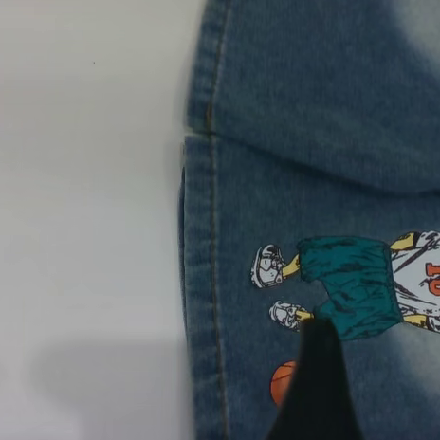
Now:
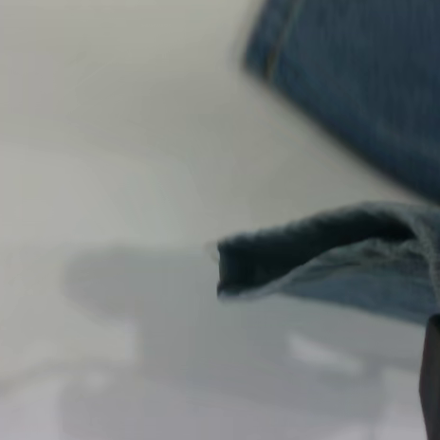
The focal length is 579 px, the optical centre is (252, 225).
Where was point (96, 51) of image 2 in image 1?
[95, 73]
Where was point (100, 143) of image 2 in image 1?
[94, 148]
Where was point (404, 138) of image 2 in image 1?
[354, 154]
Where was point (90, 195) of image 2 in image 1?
[84, 191]
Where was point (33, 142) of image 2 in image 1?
[37, 144]
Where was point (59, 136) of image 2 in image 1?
[59, 140]
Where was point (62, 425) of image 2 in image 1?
[47, 389]
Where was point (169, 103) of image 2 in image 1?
[156, 118]
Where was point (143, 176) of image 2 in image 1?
[131, 177]
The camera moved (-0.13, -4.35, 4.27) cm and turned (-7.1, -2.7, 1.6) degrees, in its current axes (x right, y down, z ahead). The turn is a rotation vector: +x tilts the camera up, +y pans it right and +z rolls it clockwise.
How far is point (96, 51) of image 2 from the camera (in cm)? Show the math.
Match in image 1: (95, 73)
Lens distortion: small
With the camera's turn undone = (95, 73) rotated by (7.1, 2.7, -1.6) degrees = (113, 0)
Parallax in y = 0 - 51 = -51 px
Pixels from centre = 0 - 225 = -225 px
Depth = (focal length × move down - pixels from centre × move ahead) / parallax = (579 × (-4.35) - (-225) × 4.27) / (-51) = (-2518.65 - (-960.75)) / (-51) = -1557.9 / (-51) = 30.5 cm
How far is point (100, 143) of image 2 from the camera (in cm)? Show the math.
Match in image 1: (94, 148)
Lens distortion: small
With the camera's turn undone = (94, 148) rotated by (7.1, 2.7, -1.6) degrees = (116, 79)
Parallax in y = 79 - 143 = -64 px
Pixels from centre = 79 - 225 = -146 px
Depth = (focal length × move down - pixels from centre × move ahead) / parallax = (579 × (-4.35) - (-146) × 4.27) / (-64) = (-2518.65 - (-623.42)) / (-64) = -1895.23 / (-64) = 29.6 cm
